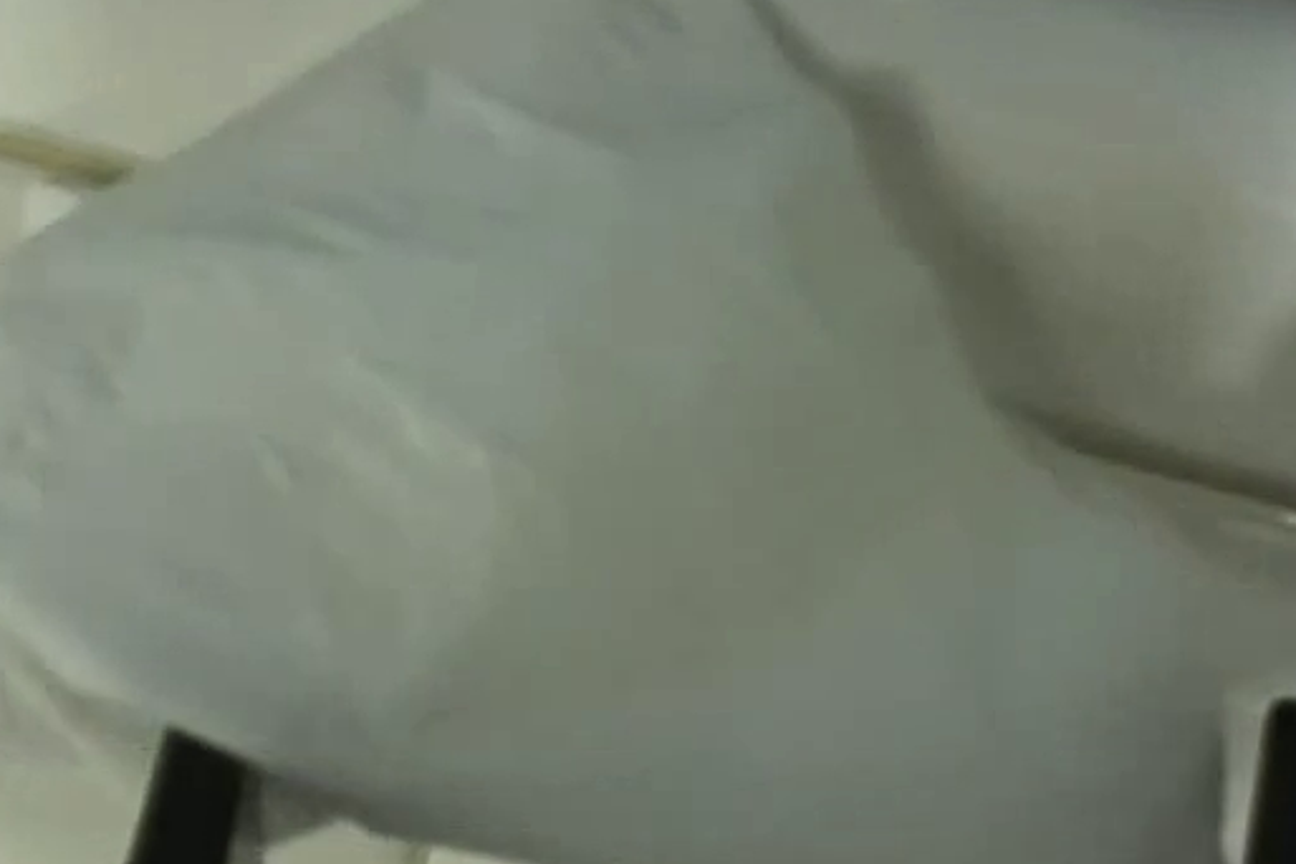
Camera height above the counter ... 6.8 inches
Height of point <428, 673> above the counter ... 1.4 inches
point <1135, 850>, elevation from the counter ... 1.1 inches
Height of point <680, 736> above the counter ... 1.3 inches
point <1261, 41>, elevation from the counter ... 0.0 inches
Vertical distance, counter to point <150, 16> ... 0.0 inches
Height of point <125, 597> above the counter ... 1.3 inches
